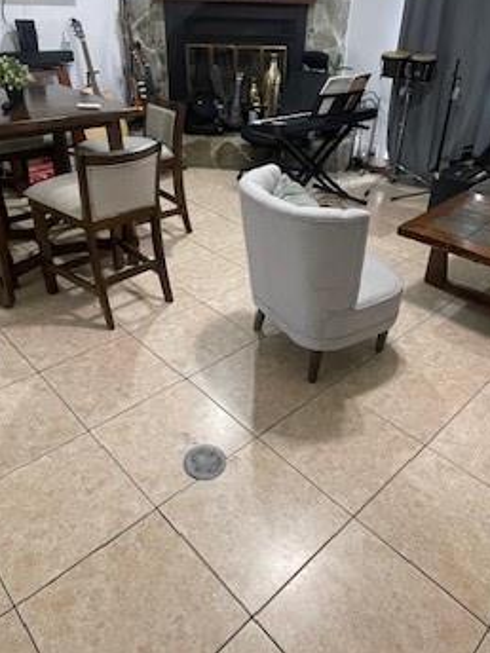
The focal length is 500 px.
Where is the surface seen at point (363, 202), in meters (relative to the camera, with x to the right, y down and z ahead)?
(0.94, -0.99, 3.89)

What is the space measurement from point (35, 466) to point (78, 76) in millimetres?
3385

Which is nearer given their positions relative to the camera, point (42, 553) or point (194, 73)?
point (42, 553)

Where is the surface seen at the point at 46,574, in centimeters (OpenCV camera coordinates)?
(-54, 67, 141)

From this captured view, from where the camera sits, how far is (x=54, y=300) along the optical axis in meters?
2.57

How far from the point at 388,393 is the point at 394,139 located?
3139 millimetres

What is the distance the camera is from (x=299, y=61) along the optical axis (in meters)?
4.43

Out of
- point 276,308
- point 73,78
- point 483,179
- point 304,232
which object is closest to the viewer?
point 304,232

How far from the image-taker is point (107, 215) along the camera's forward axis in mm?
2222

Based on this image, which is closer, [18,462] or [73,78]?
[18,462]

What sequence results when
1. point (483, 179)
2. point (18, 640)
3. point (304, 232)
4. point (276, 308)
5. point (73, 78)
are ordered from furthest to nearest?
point (73, 78) > point (483, 179) > point (276, 308) > point (304, 232) > point (18, 640)

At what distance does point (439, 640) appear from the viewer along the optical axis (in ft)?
4.21

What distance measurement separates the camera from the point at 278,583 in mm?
1397

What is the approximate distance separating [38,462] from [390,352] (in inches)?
59.2

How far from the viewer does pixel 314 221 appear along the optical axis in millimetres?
1590

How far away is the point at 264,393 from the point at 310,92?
3412 millimetres

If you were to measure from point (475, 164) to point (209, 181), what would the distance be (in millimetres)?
2045

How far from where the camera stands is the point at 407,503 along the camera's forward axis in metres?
1.61

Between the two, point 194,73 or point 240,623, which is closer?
point 240,623

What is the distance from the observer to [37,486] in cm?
164

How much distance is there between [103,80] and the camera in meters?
4.10

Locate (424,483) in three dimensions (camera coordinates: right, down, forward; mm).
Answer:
(601, 518, 1676)

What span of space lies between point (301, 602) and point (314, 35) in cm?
463
